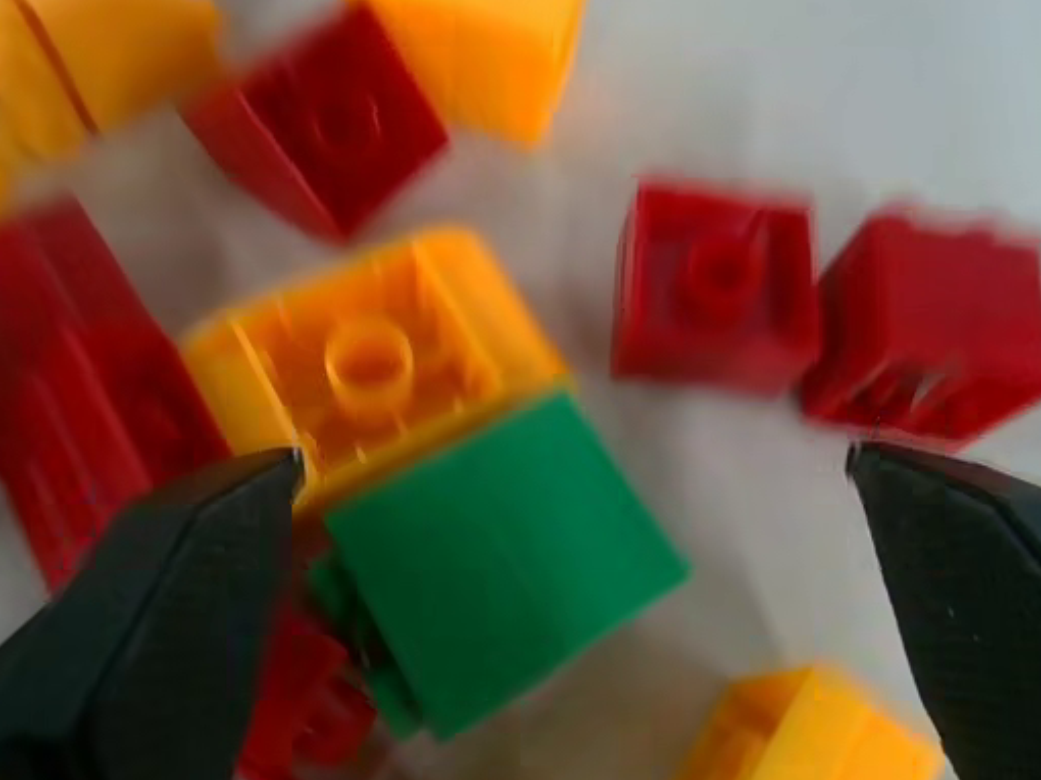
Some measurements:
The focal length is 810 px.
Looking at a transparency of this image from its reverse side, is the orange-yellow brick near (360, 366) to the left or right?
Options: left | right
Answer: right
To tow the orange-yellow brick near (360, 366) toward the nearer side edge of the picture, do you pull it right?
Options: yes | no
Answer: no
